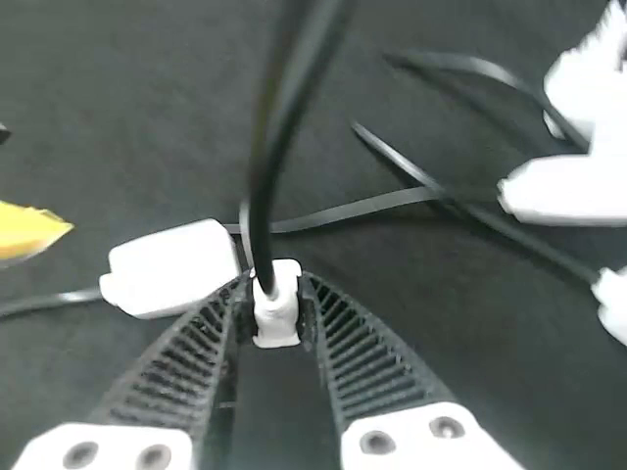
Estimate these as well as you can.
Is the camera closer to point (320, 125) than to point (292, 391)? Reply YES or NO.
NO.

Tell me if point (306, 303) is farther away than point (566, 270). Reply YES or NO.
NO.

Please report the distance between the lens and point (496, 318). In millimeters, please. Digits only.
191

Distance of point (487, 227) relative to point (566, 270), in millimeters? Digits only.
37

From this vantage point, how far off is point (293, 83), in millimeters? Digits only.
61

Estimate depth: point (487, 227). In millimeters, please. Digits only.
204

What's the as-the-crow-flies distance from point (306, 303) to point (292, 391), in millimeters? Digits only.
82

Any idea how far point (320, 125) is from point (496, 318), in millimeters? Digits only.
122

